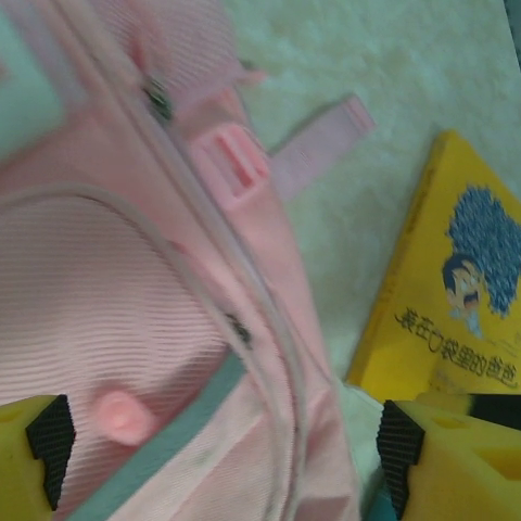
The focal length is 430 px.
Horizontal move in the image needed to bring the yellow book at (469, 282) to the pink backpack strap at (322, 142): left.
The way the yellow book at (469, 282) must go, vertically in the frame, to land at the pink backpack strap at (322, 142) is up.
